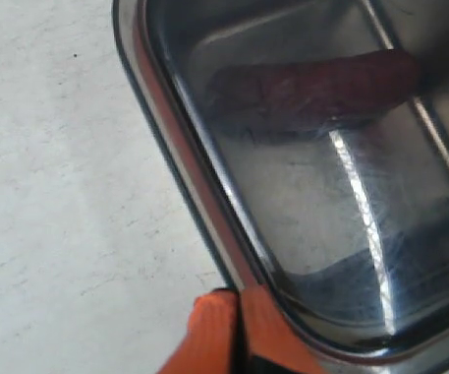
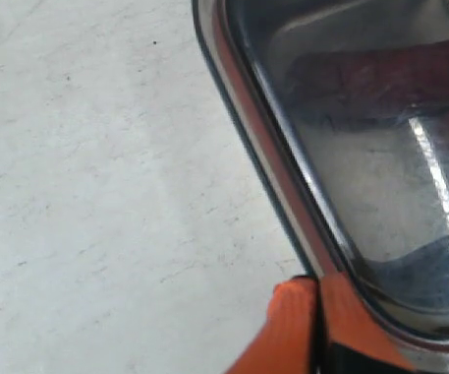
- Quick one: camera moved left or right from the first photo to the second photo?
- left
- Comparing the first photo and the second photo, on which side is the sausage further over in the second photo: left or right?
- right
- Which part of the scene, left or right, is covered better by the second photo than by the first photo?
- left
